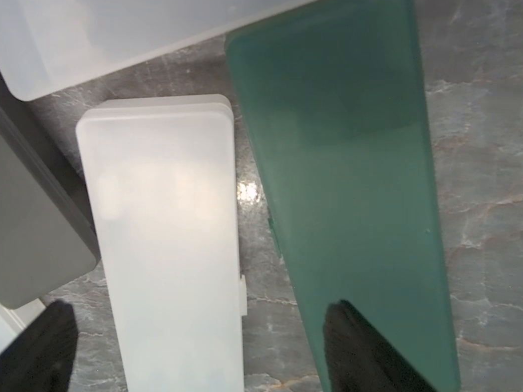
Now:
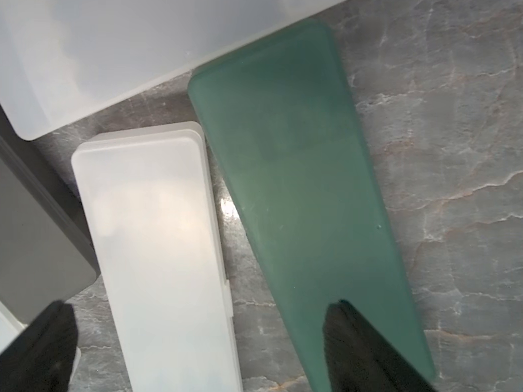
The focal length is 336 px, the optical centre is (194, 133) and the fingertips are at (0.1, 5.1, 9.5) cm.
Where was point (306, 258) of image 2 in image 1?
[338, 259]
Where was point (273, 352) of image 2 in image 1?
[280, 350]
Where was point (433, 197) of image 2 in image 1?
[479, 201]
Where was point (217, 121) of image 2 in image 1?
[254, 96]
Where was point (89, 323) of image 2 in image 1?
[81, 309]
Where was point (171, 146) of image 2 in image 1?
[195, 121]
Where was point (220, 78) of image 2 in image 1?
[266, 44]
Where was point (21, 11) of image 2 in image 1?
out of view
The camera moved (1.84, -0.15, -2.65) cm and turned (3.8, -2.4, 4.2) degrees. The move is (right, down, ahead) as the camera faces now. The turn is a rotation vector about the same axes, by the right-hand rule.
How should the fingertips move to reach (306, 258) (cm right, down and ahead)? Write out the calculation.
Match in image 1: (338, 259)
Lens distortion: small
Without the rotation = (338, 259) rotated by (-3.8, 2.4, -4.2) degrees = (369, 276)
Shift in x = 369 - 306 = 63 px
Pixels from centre = 369 - 194 = 175 px
Depth = (focal length * move right - pixels from centre * move ahead) / shift = (336 * 1.84 - 175 * (-2.65)) / 63 = (618.24 - (-463.75)) / 63 = 1081.99 / 63 = 17.2 cm
Right of the camera ~ 5.7 cm
Down from the camera ~ 5.9 cm
From the fingertips = (right, down, depth) - fingertips = (5.7, 5.9, 17.2) - (0.1, 5.1, 9.5) = (5.6, 0.8, 7.7) cm
Would closing now pinch that exact spot? no
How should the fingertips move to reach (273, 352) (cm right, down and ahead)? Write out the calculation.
Match in image 1: (280, 350)
Lens distortion: small
Without the rotation = (280, 350) rotated by (-3.8, 2.4, -4.2) degrees = (317, 378)
Shift in x = 317 - 273 = 44 px
Pixels from centre = 317 - 194 = 123 px
Depth = (focal length * move right - pixels from centre * move ahead) / shift = (336 * 1.84 - 123 * (-2.65)) / 44 = (618.24 - (-325.95)) / 44 = 944.19 / 44 = 21.5 cm
Right of the camera ~ 5.1 cm
Down from the camera ~ 13.1 cm
From the fingertips = (right, down, depth) - fingertips = (5.1, 13.1, 21.5) - (0.1, 5.1, 9.5) = (5.0, 8.0, 12.0) cm
Would closing now pinch that exact spot? no
